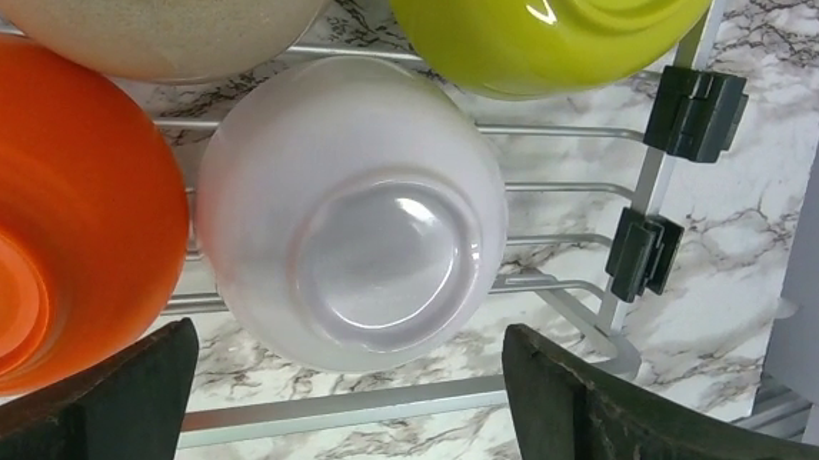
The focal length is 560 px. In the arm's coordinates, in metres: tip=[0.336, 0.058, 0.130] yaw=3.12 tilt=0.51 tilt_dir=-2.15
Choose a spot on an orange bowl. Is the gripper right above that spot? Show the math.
Orange bowl: pixel (49, 209)
Spot straight below the gripper: (332, 303)
Error right in the image ≈ -0.068 m
Error up in the image ≈ 0.038 m
Image right, in the arm's axes = (cos(yaw), sin(yaw)) = (cos(3.12), sin(3.12)) = (-1.000, 0.022)
Image up, in the arm's axes = (-sin(yaw), cos(yaw)) = (-0.022, -1.000)
Move = error right * image right + error up * image up = -0.068 * (-1.000, 0.022) + 0.038 * (-0.022, -1.000) = (0.067, -0.039) m
Target = tip + move = (0.336, 0.058) + (0.067, -0.039) = (0.403, 0.019) m
Distance to move = sqrt(0.067^2 + (-0.039)^2) = 0.078 m
Lined up (within 0.02 m)? 0.078 >= 0.02, so no
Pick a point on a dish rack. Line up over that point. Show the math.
Dish rack: pixel (240, 423)
Spot straight below the gripper: (332, 303)
Error right in the image ≈ -0.031 m
Error up in the image ≈ -0.040 m
Image right, in the arm's axes = (cos(yaw), sin(yaw)) = (cos(3.12), sin(3.12)) = (-1.000, 0.022)
Image up, in the arm's axes = (-sin(yaw), cos(yaw)) = (-0.022, -1.000)
Move = error right * image right + error up * image up = -0.031 * (-1.000, 0.022) + (-0.040) * (-0.022, -1.000) = (0.032, 0.039) m
Target = tip + move = (0.336, 0.058) + (0.032, 0.039) = (0.368, 0.097) m
Distance to move = sqrt(0.032^2 + 0.039^2) = 0.050 m
Lined up before the move (within 0.02 m)? 0.050 >= 0.02, so no
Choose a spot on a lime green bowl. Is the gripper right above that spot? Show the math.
Lime green bowl: pixel (516, 6)
Spot straight below the gripper: (332, 303)
Error right in the image ≈ 0.054 m
Error up in the image ≈ 0.079 m
Image right, in the arm's axes = (cos(yaw), sin(yaw)) = (cos(3.12), sin(3.12)) = (-1.000, 0.022)
Image up, in the arm's axes = (-sin(yaw), cos(yaw)) = (-0.022, -1.000)
Move = error right * image right + error up * image up = 0.054 * (-1.000, 0.022) + 0.079 * (-0.022, -1.000) = (-0.056, -0.078) m
Target = tip + move = (0.336, 0.058) + (-0.056, -0.078) = (0.280, -0.020) m
Distance to move = sqrt((-0.056)^2 + (-0.078)^2) = 0.096 m
Lined up (within 0.02 m)? 0.096 >= 0.02, so no
